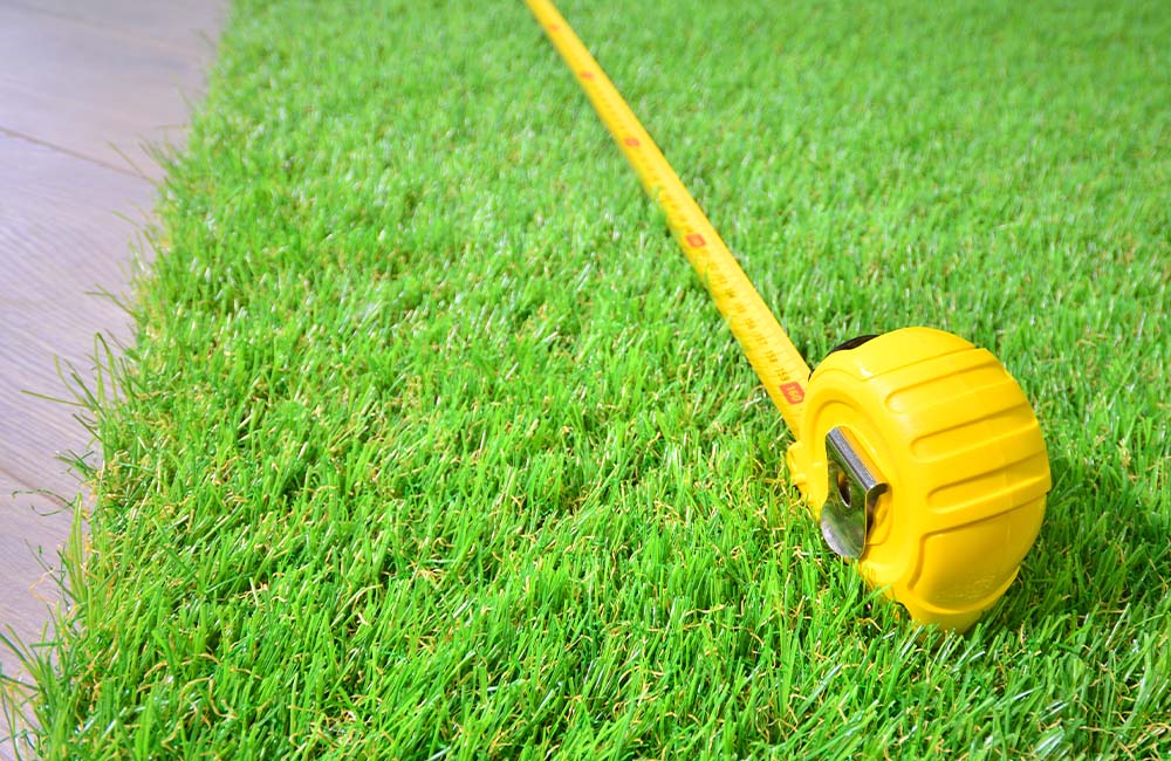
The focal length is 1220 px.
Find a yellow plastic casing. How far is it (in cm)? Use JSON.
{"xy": [931, 468], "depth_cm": 26.9}
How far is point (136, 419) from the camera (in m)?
0.347
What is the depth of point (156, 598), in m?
0.290
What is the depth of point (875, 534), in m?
0.292
